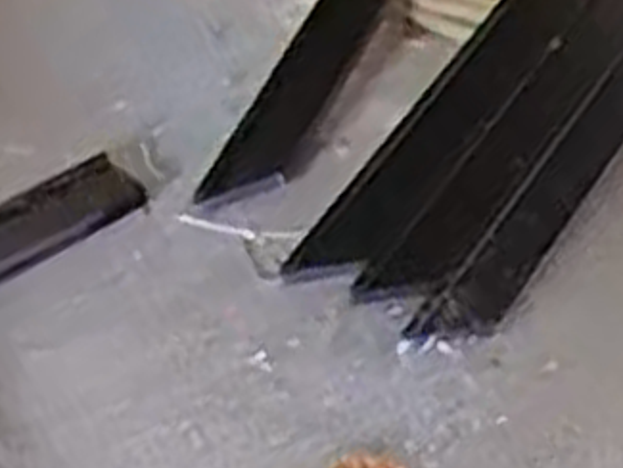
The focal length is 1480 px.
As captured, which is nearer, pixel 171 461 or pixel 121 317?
pixel 171 461

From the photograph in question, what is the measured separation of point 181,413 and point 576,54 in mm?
358

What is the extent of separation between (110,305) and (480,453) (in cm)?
23.9

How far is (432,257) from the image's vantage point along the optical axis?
0.88 metres

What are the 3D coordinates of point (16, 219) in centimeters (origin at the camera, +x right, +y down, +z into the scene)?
(-17.9, -0.9, 91.3)

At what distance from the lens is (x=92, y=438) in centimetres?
80.7

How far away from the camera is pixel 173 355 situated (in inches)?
33.34

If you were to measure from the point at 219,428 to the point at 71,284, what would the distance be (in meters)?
0.15

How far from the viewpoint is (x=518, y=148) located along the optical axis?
3.031ft

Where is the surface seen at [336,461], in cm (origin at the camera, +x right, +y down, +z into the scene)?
(1.3, 12.1, 78.5)

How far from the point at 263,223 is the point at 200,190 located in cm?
4.5

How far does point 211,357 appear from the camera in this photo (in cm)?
84.6

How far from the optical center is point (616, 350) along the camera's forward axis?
83.8cm

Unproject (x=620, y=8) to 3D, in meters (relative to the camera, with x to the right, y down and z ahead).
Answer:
(0.209, -0.153, 0.990)

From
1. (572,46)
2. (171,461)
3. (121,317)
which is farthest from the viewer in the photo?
(572,46)

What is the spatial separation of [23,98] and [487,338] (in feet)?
1.76

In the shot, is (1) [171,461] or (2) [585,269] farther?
(2) [585,269]

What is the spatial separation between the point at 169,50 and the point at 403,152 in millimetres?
200

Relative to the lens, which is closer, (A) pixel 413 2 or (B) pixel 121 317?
(B) pixel 121 317

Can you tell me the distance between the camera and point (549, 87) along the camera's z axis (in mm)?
950

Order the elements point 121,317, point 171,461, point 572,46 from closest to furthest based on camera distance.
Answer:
point 171,461 → point 121,317 → point 572,46

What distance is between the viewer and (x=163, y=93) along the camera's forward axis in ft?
3.34

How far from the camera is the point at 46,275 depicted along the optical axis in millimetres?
898
